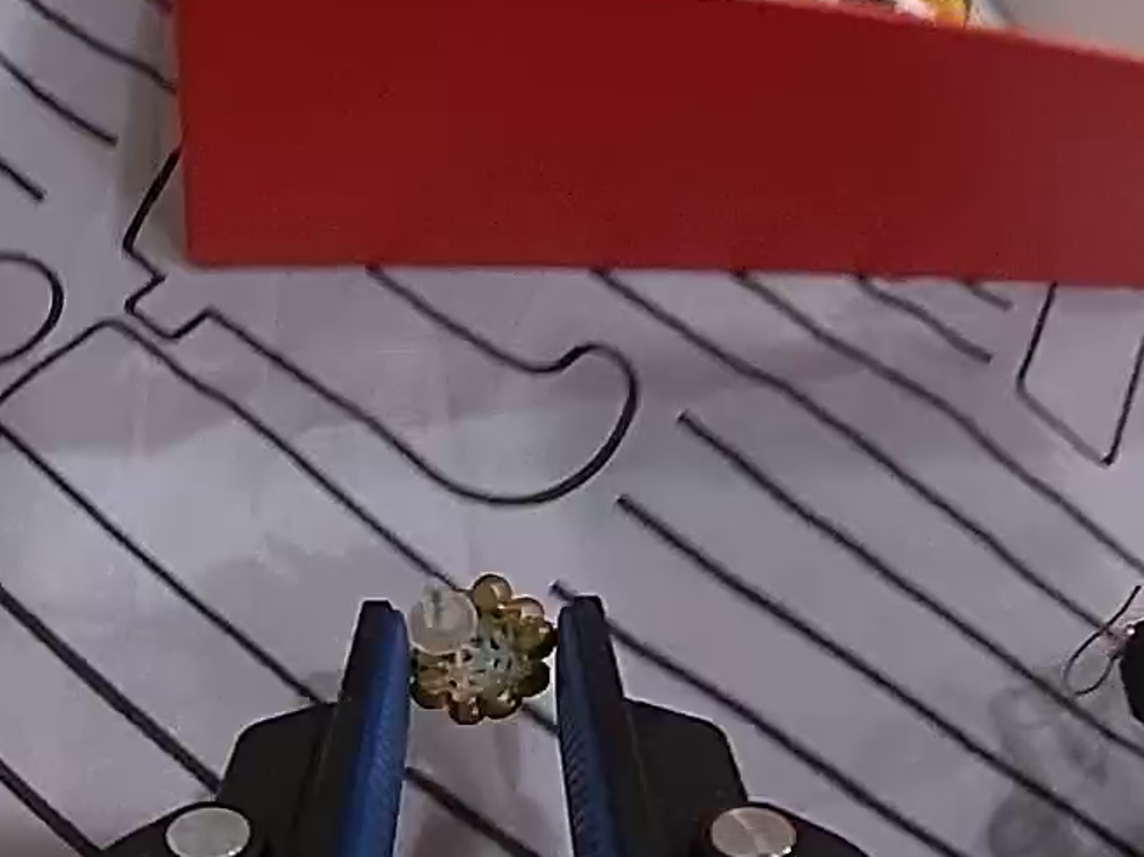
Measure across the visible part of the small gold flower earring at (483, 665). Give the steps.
True size ≈ 1.8 cm
Edges: (482, 576), (485, 720)
Size in the image = √((485 - 482)² + (720 - 576)²) = 144 px
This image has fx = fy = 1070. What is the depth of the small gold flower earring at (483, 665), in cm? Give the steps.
Depth = focal length × true size / size in the image = 1070 × 1.8 / 144 = 13.4 cm
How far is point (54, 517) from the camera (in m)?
0.150
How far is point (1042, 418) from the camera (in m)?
0.194
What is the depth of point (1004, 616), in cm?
16.9
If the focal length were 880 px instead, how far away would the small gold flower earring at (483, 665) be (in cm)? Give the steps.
Depth = focal length × true size / size in the image = 880 × 1.8 / 144 = 11.0 cm
